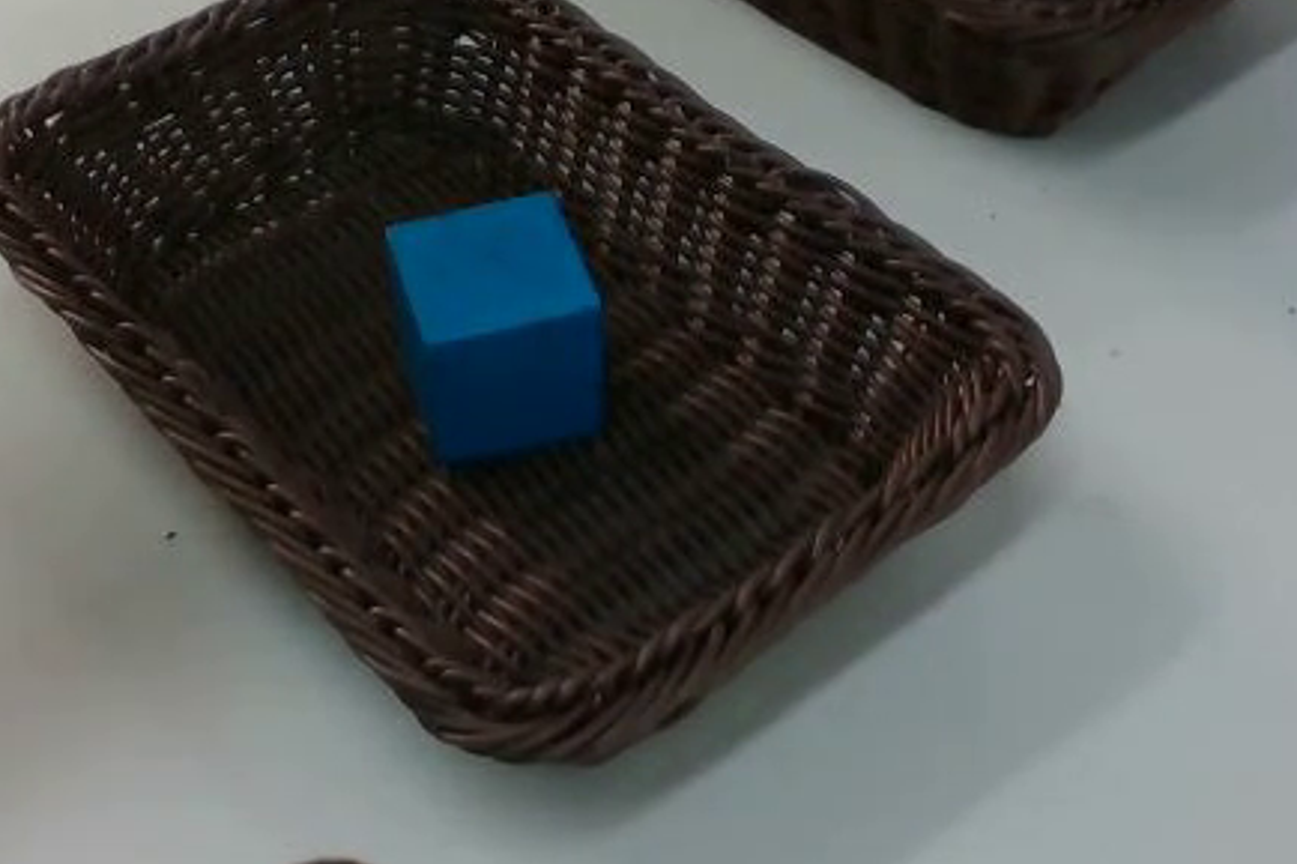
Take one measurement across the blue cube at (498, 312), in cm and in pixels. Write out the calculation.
Real size ≈ 7.0 cm
Endpoints: (474, 207), (530, 452)
Size in the image = √((530 − 474)² + (452 − 207)²) = 251 px
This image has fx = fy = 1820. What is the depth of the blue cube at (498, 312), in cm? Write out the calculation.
Depth = focal length × real size / size in the image = 1820 × 7.0 / 251 = 50.8 cm
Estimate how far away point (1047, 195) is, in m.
0.593
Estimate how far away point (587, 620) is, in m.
0.473
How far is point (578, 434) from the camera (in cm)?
51.3
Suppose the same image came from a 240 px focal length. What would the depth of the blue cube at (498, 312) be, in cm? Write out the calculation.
Depth = focal length × real size / size in the image = 240 × 7.0 / 251 = 6.7 cm
